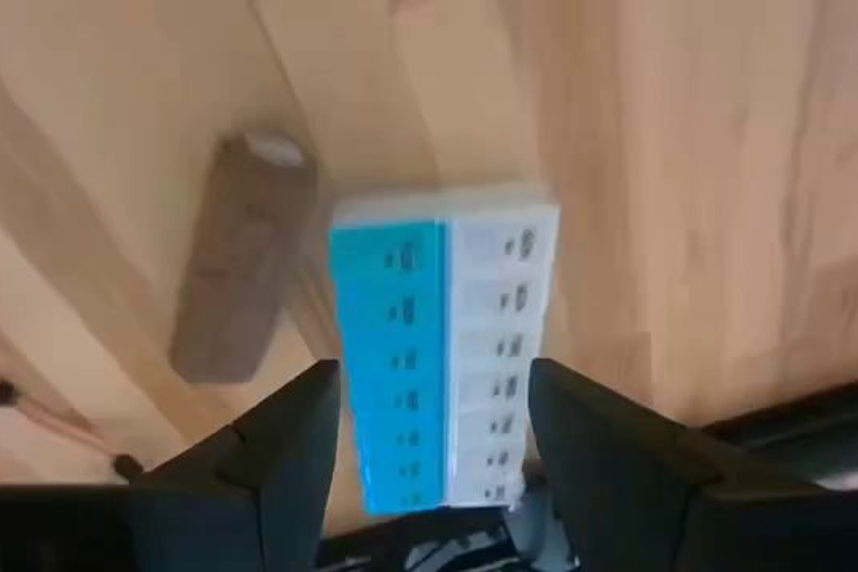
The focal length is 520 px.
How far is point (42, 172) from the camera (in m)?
0.205
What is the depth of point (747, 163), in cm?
23.5
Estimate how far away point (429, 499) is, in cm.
29.6
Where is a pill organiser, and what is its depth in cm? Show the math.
Position in the image: (443, 354)
Edge pixels: (343, 357), (540, 343)
Size in pixels = √((540 - 343)² + (357 - 343)²) = 197 px
True size ≈ 9.0 cm
Depth = focal length · true size / size in pixels = 520 · 9.0 / 197 = 23.8 cm
